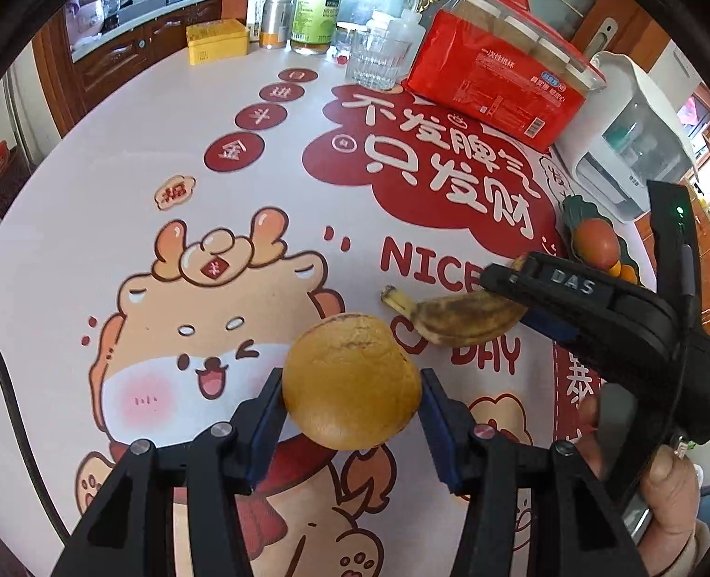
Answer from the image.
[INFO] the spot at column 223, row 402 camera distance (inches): 5.6
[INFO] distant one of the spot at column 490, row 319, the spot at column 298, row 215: spot at column 298, row 215
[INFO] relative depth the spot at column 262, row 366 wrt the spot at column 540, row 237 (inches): -4.8
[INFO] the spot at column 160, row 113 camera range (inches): 9.3
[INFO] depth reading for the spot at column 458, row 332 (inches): 6.6
